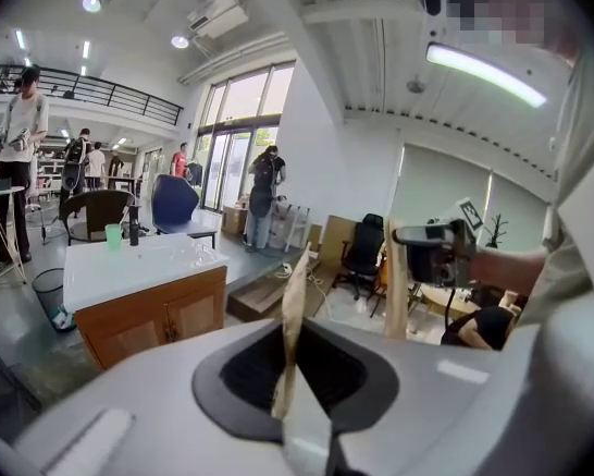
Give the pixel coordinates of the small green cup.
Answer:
(113,235)

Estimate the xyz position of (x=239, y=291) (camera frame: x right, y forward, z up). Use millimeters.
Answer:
(-526, 1421, -498)

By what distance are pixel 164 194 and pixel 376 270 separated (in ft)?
8.671

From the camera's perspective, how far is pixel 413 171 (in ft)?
7.484

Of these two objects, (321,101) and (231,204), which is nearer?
(321,101)

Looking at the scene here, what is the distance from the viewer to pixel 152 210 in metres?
0.975

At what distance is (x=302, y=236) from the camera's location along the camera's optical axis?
114.82 inches

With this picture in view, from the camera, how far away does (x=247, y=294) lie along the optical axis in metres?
1.399

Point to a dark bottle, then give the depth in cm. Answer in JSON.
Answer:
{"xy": [134, 230], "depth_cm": 52.1}

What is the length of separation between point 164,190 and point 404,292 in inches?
60.60

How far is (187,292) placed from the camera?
1.697 feet

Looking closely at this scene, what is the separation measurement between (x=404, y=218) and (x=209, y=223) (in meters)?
3.694

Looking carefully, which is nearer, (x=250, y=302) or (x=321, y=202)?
(x=250, y=302)

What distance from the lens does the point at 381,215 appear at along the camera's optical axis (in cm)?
254.0

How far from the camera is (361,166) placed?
2.564 meters

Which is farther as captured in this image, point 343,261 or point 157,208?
point 343,261

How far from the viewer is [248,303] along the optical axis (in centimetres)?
128.1

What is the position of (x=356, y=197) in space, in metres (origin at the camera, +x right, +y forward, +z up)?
(1.004, 2.666, 0.679)

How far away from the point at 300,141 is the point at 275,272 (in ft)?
8.248
